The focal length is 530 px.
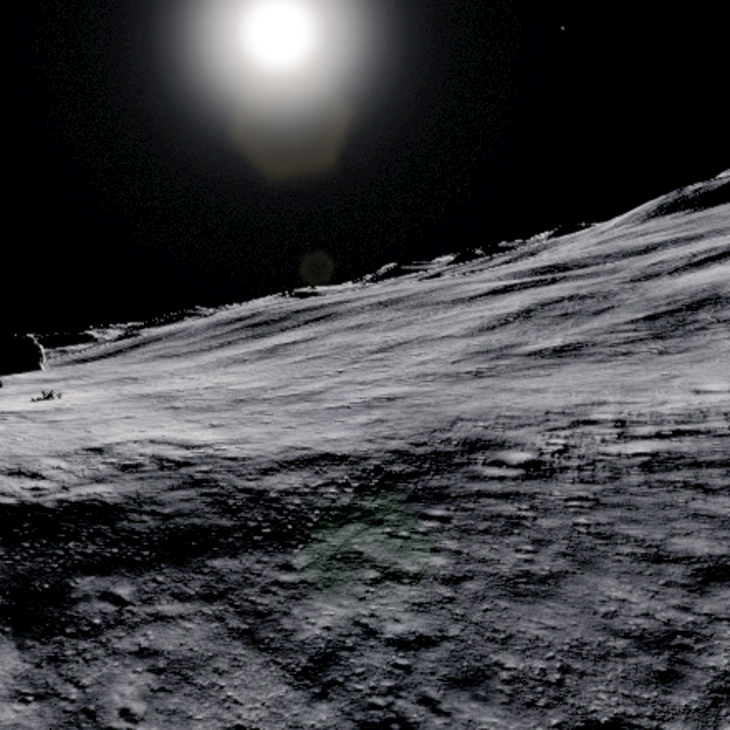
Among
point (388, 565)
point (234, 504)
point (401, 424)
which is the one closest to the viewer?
point (388, 565)

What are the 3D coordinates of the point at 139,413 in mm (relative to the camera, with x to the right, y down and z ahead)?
(-13581, 2866, 31123)

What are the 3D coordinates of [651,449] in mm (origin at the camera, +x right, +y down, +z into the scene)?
(8627, 2521, 16987)

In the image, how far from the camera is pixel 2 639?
1180 cm

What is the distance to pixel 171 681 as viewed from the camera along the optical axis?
1046 cm

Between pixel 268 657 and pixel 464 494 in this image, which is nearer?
pixel 268 657

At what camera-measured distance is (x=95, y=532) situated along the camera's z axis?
16.2 m

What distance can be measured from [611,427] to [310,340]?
47.5 m

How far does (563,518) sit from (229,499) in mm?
10244

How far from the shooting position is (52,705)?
10.1 meters

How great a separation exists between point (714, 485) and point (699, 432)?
3.58 m

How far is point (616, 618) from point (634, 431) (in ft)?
30.8

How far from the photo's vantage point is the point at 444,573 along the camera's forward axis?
41.7 ft

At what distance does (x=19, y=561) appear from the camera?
1471 cm

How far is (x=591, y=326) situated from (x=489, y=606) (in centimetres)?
3013

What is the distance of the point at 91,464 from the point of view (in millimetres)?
21705

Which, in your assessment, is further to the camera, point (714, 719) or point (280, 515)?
point (280, 515)

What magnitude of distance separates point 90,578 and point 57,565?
143 cm

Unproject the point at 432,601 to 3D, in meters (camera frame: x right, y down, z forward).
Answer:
(1.40, 5.04, 11.82)

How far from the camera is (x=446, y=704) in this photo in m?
9.36

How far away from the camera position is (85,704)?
10.1 metres

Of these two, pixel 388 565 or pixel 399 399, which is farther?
pixel 399 399

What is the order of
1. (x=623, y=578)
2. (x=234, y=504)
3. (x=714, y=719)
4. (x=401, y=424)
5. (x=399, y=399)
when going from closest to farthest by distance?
(x=714, y=719), (x=623, y=578), (x=234, y=504), (x=401, y=424), (x=399, y=399)
